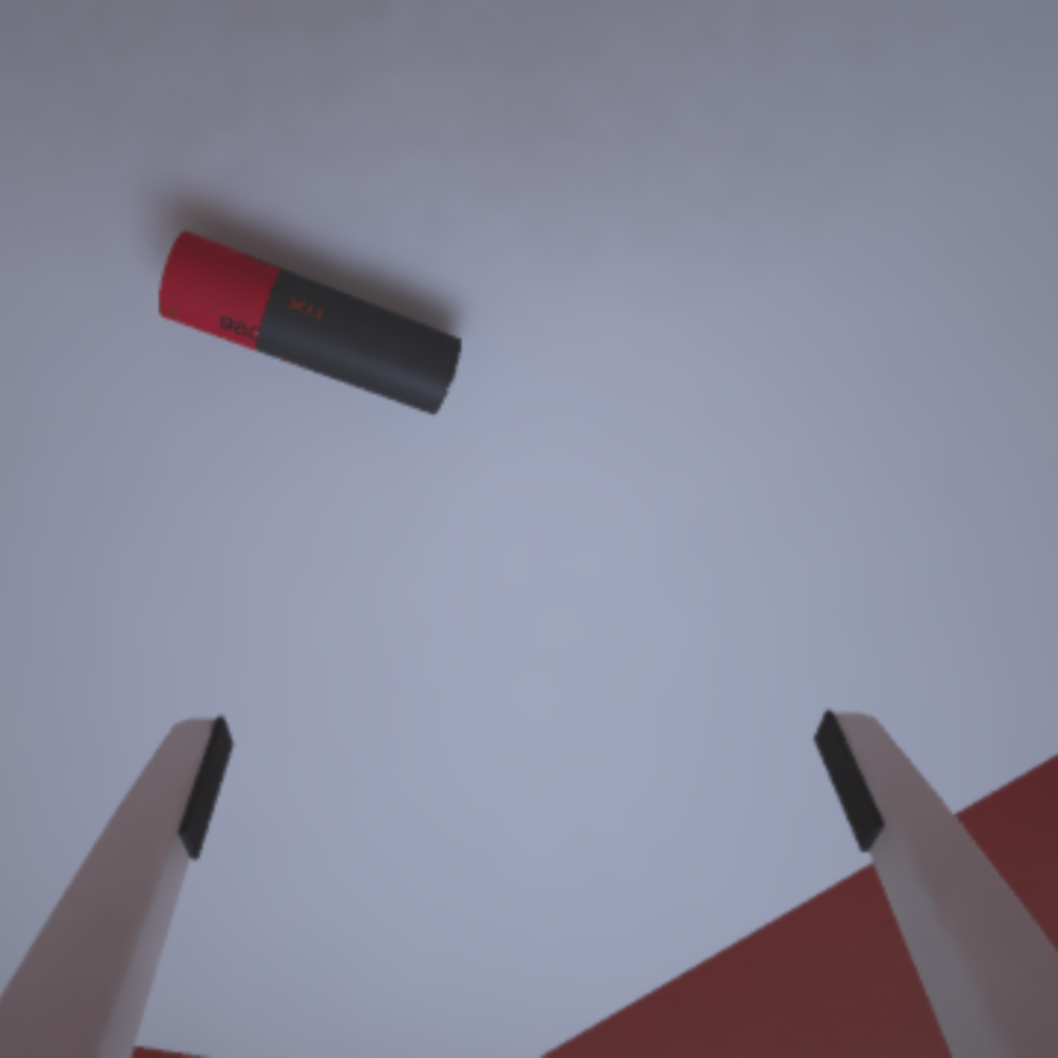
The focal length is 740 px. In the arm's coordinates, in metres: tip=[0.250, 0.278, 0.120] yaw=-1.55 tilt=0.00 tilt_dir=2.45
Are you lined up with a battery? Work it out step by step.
Battery: pixel (307, 324)
Spot straight below the gripper: (504, 372)
Error right in the picture ≈ -0.048 m
Error up in the picture ≈ 0.023 m
Picture right, in the arm's axes = (cos(yaw), sin(yaw)) = (cos(-1.55), sin(-1.55)) = (0.021, -1.000)
Picture up, in the arm's axes = (-sin(yaw), cos(yaw)) = (1.000, 0.021)
Move = error right × picture right + error up × picture up = -0.048 × (0.021, -1.000) + 0.023 × (1.000, 0.021) = (0.022, 0.048) m
New position = tip + move = (0.250, 0.278) + (0.022, 0.048) = (0.272, 0.326) m
Length of the move = √(0.022² + 0.048²) = 0.053 m
Lined up (within 0.02 m)? 0.053 ≥ 0.02, so no
